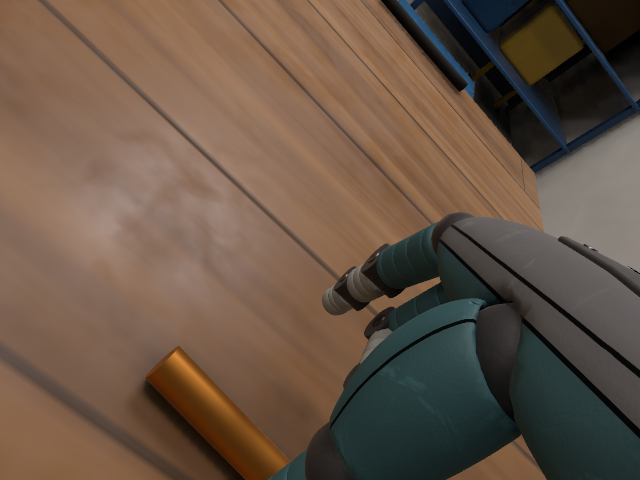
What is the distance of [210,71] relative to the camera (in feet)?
0.962

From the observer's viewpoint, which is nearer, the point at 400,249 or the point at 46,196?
the point at 400,249

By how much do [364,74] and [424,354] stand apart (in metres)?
0.430

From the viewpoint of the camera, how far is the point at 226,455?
0.560 feet

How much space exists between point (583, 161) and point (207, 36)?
3641 millimetres

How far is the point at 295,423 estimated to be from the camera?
0.683ft

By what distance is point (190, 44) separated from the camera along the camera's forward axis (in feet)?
0.961

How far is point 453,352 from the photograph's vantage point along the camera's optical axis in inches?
2.92

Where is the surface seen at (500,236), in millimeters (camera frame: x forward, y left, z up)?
(94, -36, 1)

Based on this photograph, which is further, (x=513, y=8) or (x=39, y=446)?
(x=513, y=8)

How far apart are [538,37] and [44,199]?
3.958 m

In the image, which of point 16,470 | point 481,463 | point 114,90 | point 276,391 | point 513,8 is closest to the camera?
point 16,470

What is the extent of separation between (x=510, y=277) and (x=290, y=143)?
250mm

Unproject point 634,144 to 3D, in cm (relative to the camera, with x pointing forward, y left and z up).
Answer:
(304.8, -204.7, 62.1)

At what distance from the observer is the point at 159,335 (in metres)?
0.185

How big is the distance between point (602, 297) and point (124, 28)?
0.895ft

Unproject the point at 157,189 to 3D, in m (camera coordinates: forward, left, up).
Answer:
(0.220, 0.076, 0.024)

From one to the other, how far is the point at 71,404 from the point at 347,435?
0.368 ft

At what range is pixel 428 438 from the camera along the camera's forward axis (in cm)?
7.5

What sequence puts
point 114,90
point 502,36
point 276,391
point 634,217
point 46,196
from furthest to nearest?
point 502,36 > point 634,217 > point 114,90 > point 276,391 > point 46,196

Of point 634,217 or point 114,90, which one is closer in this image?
point 114,90

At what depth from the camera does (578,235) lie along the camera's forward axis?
9.257 feet

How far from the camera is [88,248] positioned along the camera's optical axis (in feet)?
0.599
